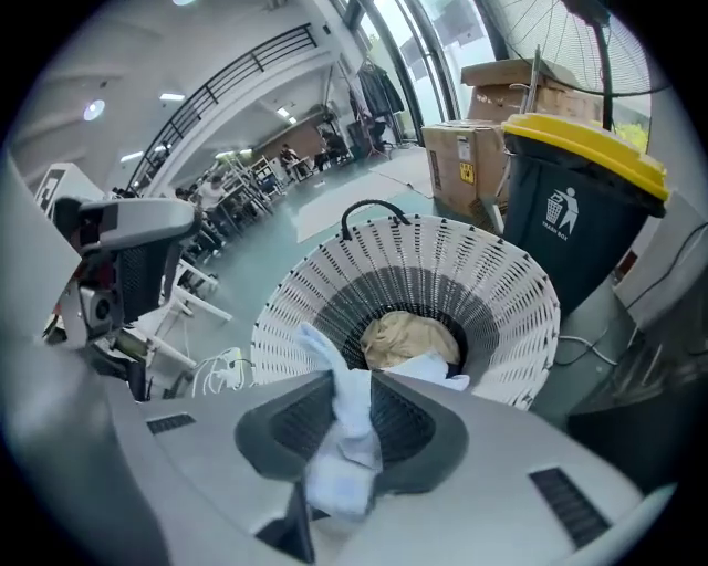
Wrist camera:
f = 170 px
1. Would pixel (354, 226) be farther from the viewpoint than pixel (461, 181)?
no
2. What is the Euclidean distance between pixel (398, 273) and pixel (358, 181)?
1.899 meters
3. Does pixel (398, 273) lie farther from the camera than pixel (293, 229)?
no
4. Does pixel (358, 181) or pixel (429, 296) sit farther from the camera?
pixel (358, 181)
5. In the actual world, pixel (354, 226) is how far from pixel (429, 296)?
0.269 meters
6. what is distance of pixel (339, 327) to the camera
0.477 meters
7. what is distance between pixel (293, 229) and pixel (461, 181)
1.538 meters
